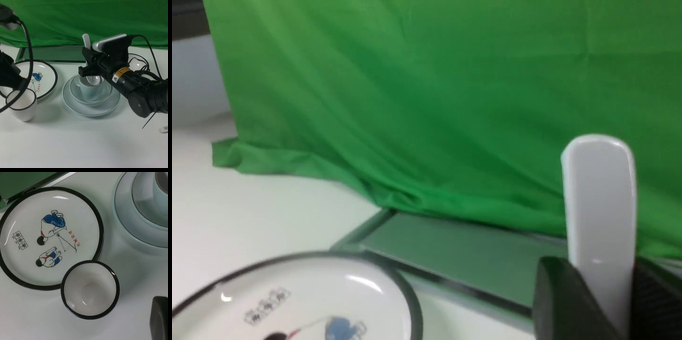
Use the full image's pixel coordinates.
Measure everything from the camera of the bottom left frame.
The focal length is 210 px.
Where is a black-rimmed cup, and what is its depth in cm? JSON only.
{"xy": [90, 289], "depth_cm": 33.2}
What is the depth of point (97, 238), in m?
0.366
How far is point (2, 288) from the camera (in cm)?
36.8
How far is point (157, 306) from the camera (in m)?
0.107
